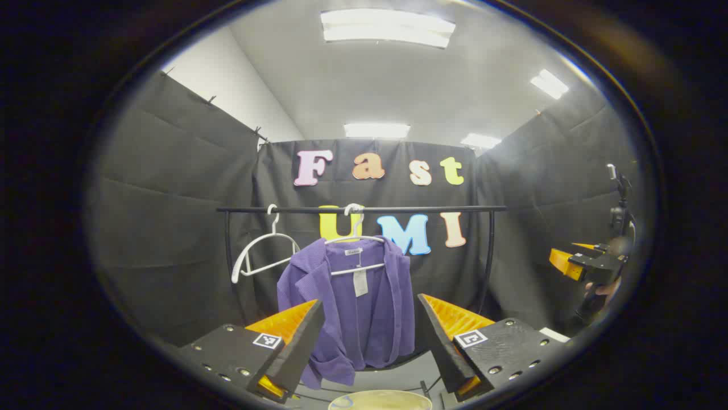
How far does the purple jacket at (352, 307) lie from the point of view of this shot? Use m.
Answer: 0.48 m.
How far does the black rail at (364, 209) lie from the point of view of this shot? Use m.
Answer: 0.52 m.
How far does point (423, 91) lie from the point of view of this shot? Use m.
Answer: 1.98 m.
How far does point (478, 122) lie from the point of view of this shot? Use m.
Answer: 2.32 m.
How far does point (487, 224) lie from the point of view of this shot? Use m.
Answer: 1.11 m.
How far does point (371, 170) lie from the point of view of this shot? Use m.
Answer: 1.30 m.
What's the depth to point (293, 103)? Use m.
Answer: The camera is 2.29 m from point (293, 103).
